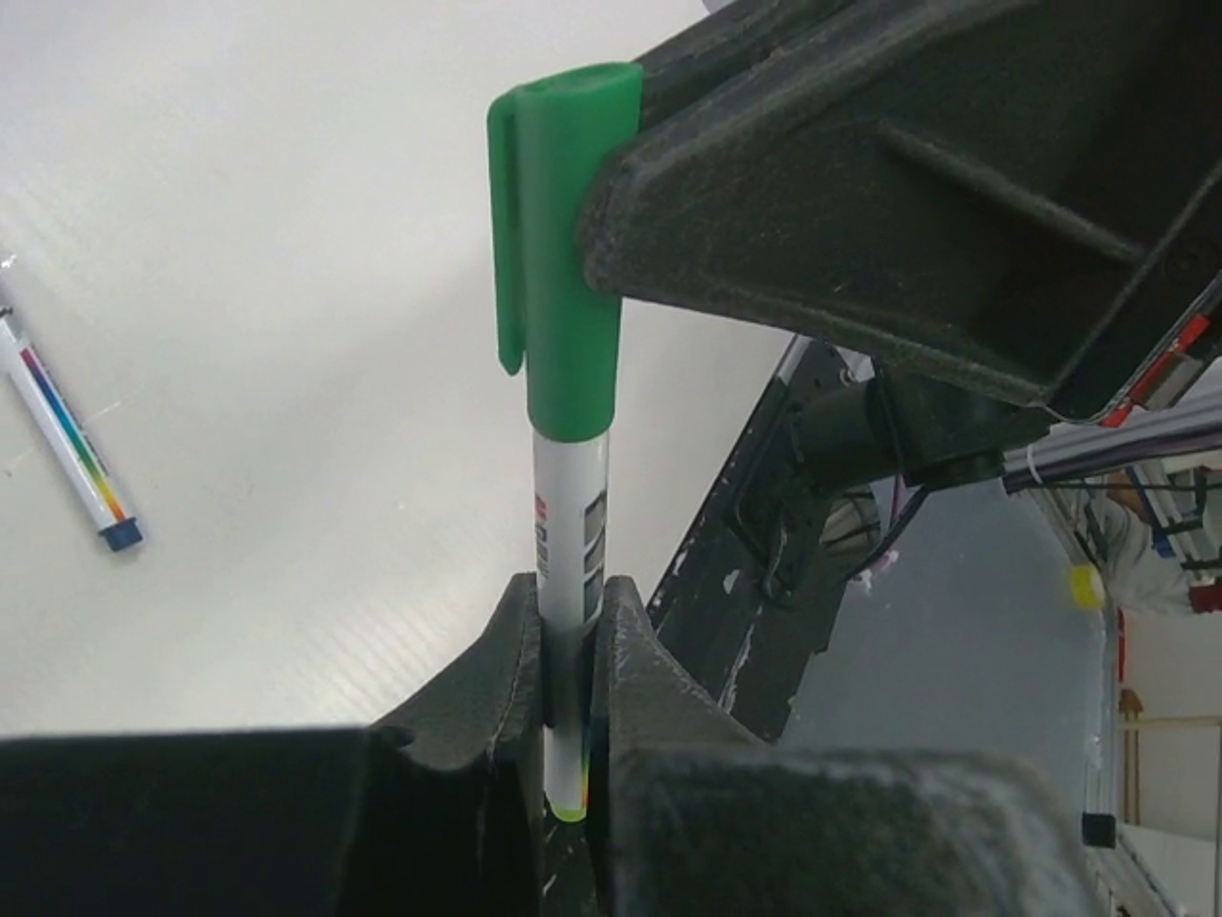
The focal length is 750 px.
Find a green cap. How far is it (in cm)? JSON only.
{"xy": [554, 128], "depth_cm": 6.9}
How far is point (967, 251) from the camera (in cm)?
9.7
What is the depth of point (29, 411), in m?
0.218
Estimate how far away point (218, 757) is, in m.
0.032
